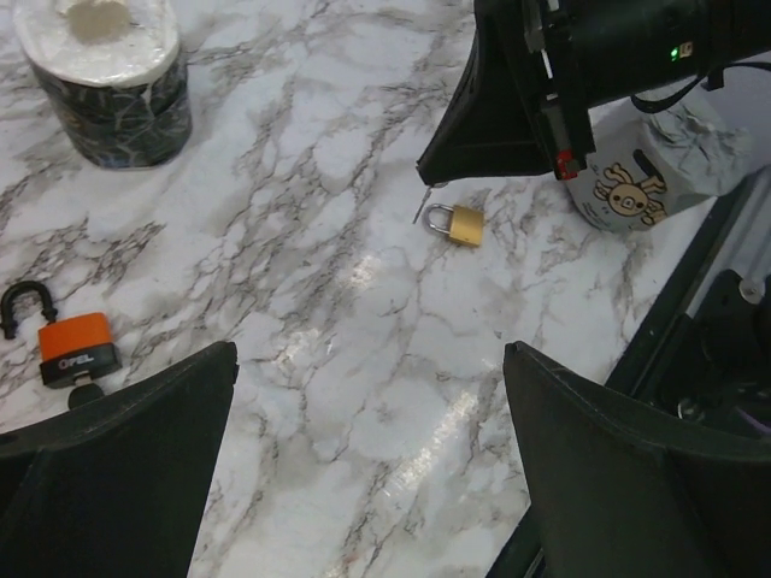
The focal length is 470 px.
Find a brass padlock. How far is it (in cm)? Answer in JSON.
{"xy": [466, 222], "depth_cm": 44.7}
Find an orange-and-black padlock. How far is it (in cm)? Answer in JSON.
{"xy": [78, 352], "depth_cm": 31.5}
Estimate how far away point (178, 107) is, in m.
0.362
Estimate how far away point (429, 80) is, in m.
0.510
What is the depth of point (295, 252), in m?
0.405
